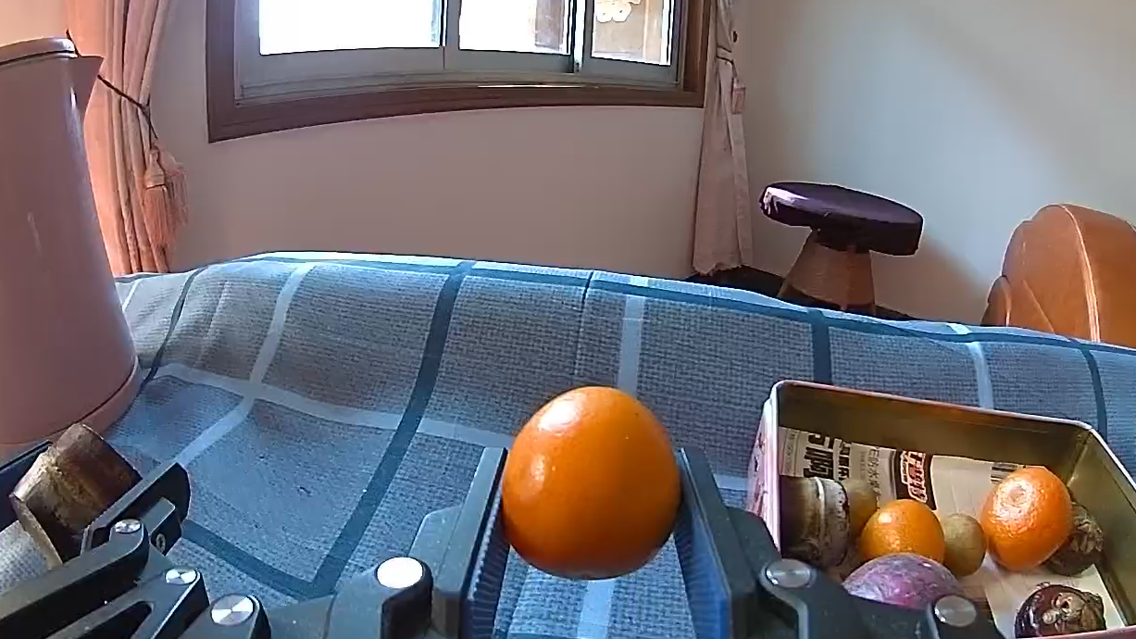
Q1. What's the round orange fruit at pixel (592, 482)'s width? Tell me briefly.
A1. My estimate is 3.2 centimeters.

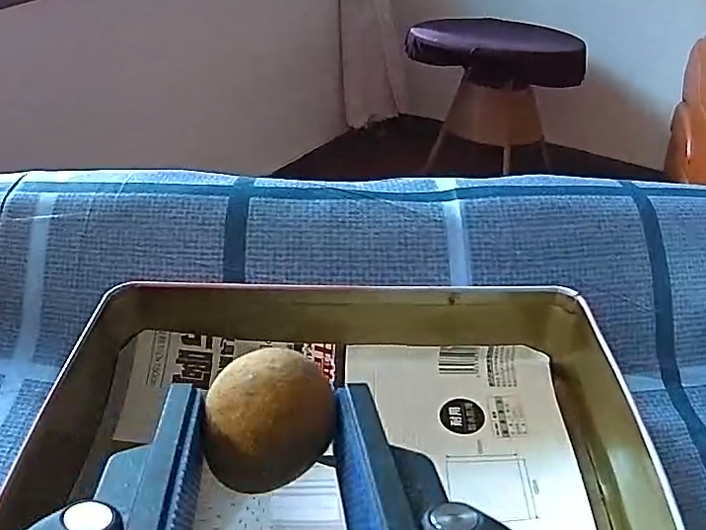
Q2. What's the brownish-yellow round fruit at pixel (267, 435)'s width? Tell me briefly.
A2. My estimate is 2.5 centimeters.

